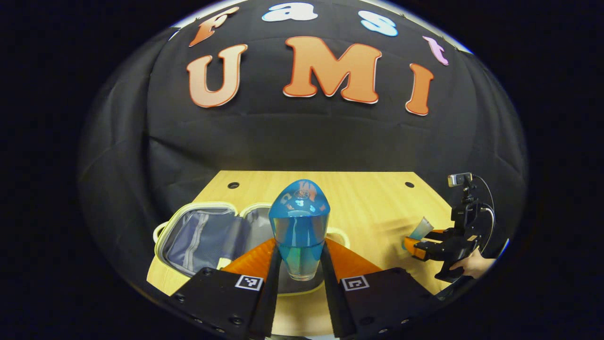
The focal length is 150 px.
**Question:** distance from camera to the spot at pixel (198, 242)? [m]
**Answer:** 0.311m

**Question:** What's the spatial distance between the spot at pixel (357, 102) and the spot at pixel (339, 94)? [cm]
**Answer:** 8.3cm

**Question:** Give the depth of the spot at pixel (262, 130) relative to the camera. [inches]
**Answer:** 23.1in

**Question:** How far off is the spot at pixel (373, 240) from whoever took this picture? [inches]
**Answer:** 14.8in

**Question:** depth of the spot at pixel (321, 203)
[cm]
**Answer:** 9.8cm

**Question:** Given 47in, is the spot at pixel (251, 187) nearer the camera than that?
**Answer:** yes

